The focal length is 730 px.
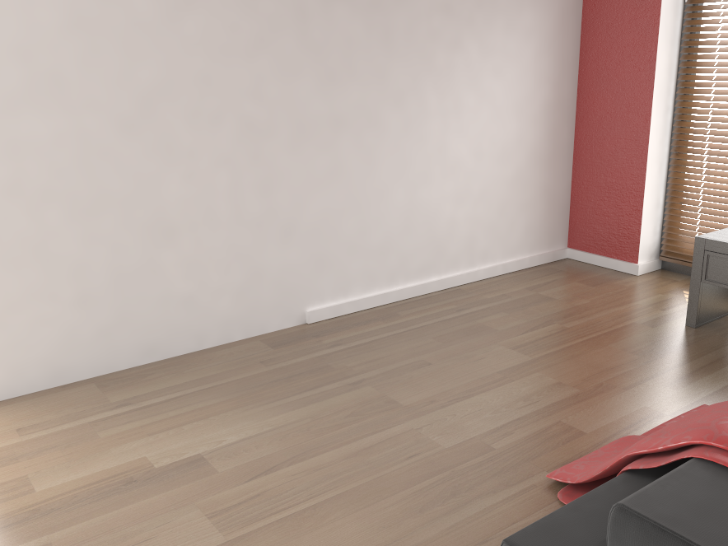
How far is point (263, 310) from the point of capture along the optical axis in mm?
3313

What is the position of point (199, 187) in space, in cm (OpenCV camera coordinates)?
(-67, -35, 300)

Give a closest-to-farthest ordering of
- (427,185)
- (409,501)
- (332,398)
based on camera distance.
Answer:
1. (409,501)
2. (332,398)
3. (427,185)

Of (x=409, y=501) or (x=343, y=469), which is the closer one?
(x=409, y=501)

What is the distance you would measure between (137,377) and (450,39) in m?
2.17

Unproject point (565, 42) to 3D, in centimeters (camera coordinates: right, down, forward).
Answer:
(114, -130, 410)

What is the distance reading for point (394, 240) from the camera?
3673 millimetres

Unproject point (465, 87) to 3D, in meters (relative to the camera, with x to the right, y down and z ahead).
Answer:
(0.52, -0.95, 3.73)

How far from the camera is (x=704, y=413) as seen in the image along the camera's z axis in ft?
6.42

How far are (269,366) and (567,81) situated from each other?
8.05 ft

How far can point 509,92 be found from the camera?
3.92m

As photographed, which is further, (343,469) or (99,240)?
(99,240)

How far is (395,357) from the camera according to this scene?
3049 millimetres

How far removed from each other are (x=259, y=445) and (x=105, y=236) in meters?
1.05

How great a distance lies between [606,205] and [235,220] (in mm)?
2251

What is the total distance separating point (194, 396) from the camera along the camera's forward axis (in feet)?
8.97

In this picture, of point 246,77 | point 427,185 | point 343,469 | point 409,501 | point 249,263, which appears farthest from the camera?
point 427,185

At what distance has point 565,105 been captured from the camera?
4214 millimetres

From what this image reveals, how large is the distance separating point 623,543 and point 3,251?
2223 millimetres

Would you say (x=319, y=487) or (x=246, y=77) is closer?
(x=319, y=487)

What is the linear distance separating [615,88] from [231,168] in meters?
2.26

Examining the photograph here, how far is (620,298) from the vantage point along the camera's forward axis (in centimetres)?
374

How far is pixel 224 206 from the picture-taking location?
3.08 metres
